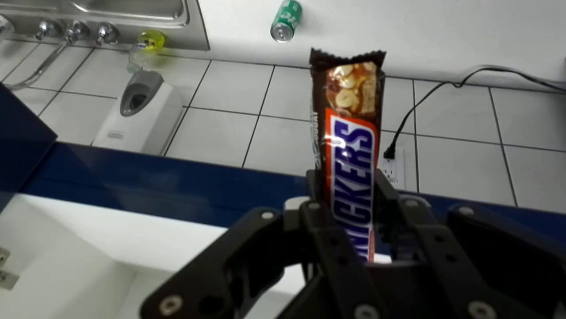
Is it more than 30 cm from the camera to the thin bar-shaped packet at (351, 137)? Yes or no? No
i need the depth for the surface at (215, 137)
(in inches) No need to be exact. I'd say 33 in.
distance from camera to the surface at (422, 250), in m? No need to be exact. Approximately 0.09 m.
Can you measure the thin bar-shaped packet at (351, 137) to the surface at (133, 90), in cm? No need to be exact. That's roughly 78 cm.
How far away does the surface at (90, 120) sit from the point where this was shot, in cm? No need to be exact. Approximately 87 cm.
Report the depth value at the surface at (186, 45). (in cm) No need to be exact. Depth: 98 cm.
